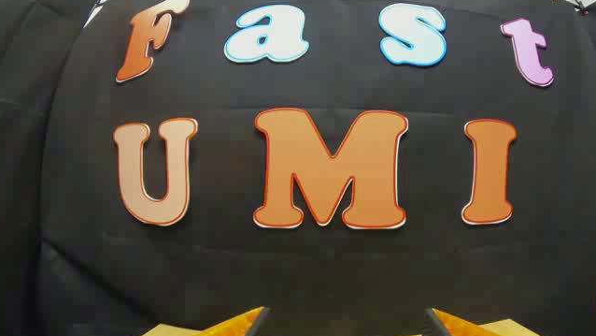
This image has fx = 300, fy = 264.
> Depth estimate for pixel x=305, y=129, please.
approximately 78.8 cm
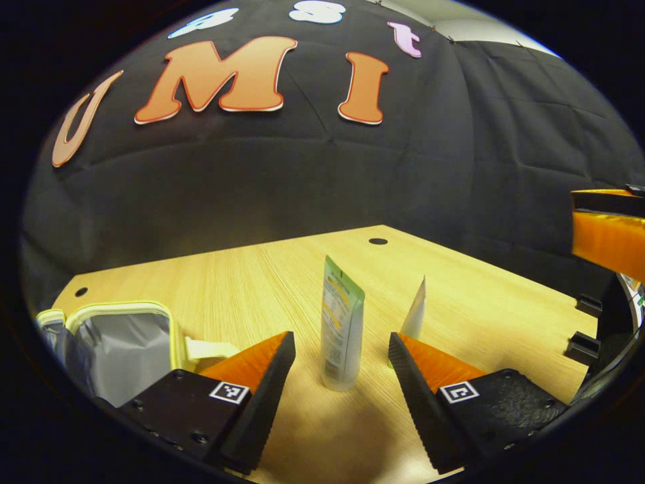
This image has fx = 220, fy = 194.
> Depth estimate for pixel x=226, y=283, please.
approximately 36.5 cm
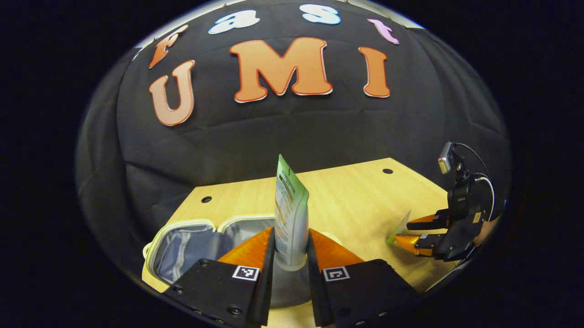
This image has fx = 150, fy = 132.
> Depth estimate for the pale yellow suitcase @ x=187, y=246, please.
approximately 28.3 cm
